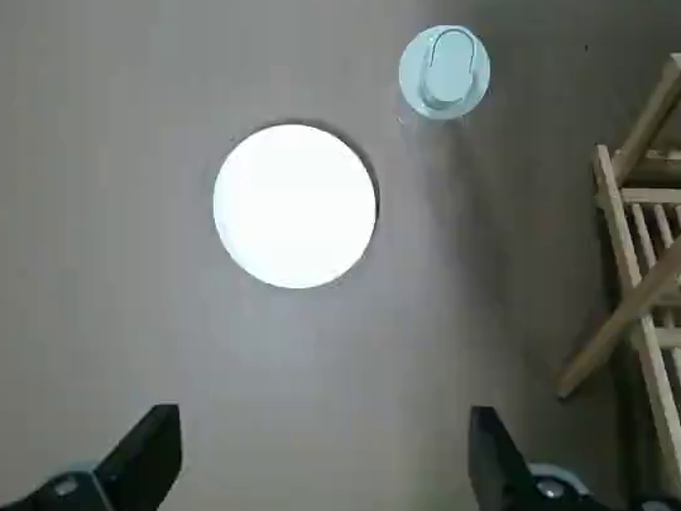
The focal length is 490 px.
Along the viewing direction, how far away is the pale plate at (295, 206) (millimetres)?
Its depth is about 567 millimetres.
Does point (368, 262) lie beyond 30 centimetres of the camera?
Yes
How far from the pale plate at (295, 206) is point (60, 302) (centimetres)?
Somewhere around 33.0 centimetres.
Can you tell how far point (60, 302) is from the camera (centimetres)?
Its depth is about 62.7 centimetres.
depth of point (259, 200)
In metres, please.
Maybe 0.568 metres.
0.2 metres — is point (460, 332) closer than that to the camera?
No
